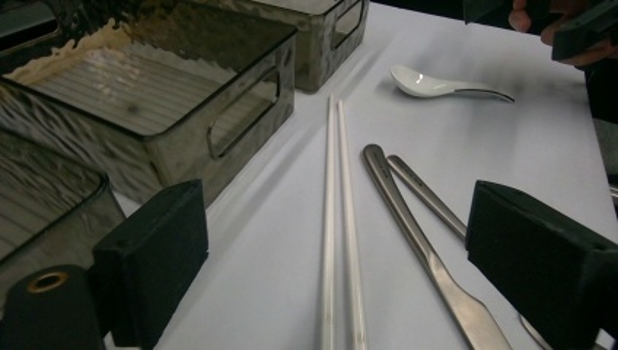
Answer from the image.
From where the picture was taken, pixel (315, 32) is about 27.3 centimetres away.
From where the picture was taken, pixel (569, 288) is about 6.4 centimetres away.
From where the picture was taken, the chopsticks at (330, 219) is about 21.7 centimetres away.
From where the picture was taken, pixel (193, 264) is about 8.7 centimetres away.
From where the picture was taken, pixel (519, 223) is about 7.4 centimetres away.
